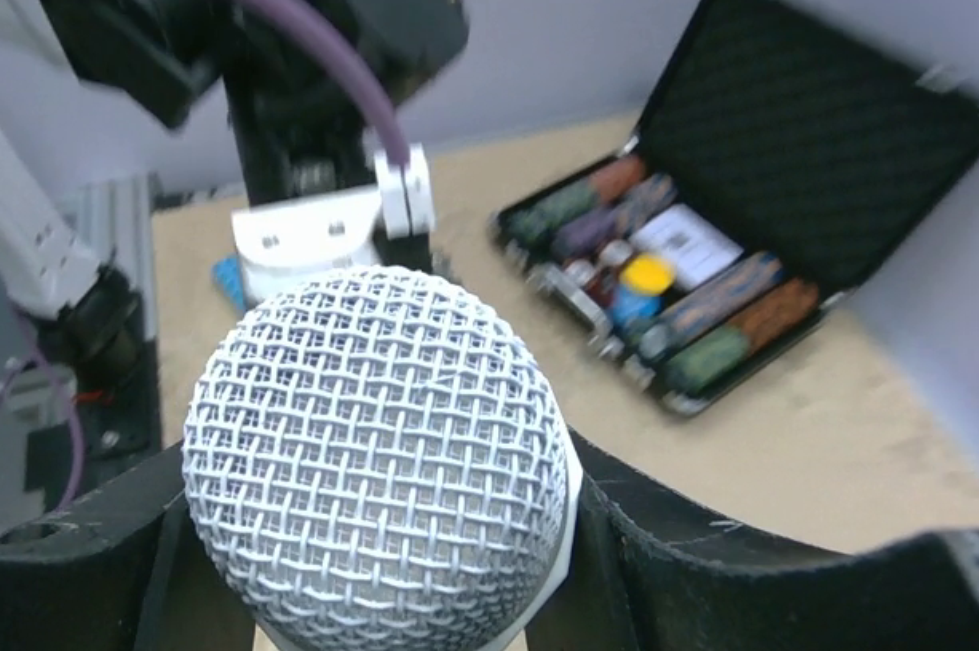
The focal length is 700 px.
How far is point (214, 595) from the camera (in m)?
0.098
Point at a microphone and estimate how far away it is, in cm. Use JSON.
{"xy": [380, 468], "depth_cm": 8.4}
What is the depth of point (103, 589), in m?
0.065
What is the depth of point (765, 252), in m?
0.718
